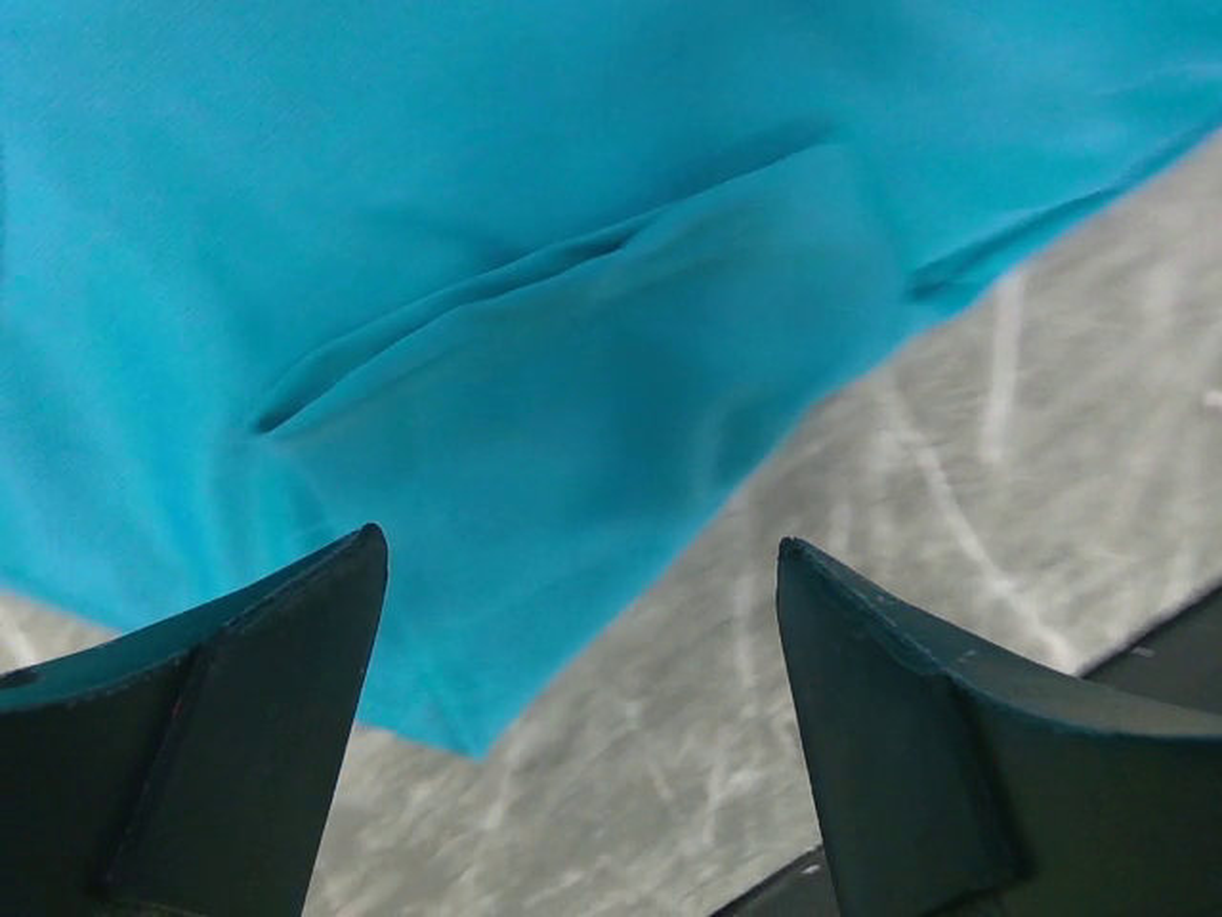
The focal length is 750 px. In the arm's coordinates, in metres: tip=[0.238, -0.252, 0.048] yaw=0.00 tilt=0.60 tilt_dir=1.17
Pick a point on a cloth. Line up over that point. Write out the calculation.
Cloth: pixel (485, 277)
Going straight down, the gripper lands at: (548, 490)
Offset right in the image ≈ -0.013 m
Offset up in the image ≈ 0.050 m
Image right, in the arm's axes = (cos(yaw), sin(yaw)) = (cos(0.00), sin(0.00)) = (1.000, 0.000)
Image up, in the arm's axes = (-sin(yaw), cos(yaw)) = (0.000, 1.000)
Move = offset right · image right + offset up · image up = -0.013 · (1.000, 0.000) + 0.050 · (0.000, 1.000) = (-0.013, 0.050) m
Target = tip + move = (0.238, -0.252) + (-0.013, 0.050) = (0.225, -0.202) m
Length of the move = √((-0.013)² + 0.050²) = 0.052 m
Lined up already (within 0.02 m)? 0.052 ≥ 0.02, so no
